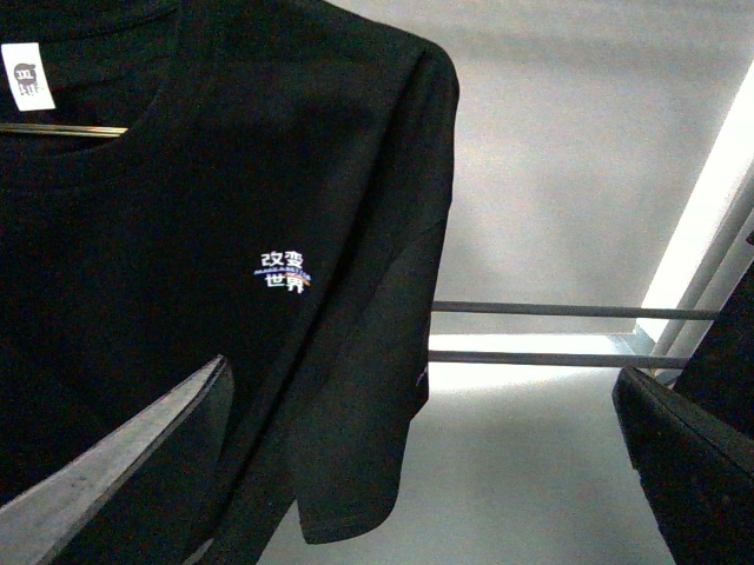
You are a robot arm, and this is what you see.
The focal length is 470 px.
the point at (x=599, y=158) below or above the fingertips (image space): above
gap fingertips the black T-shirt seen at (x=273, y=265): 22 centimeters
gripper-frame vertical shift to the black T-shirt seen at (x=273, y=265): down: 7 centimeters
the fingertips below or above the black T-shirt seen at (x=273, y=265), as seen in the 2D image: below
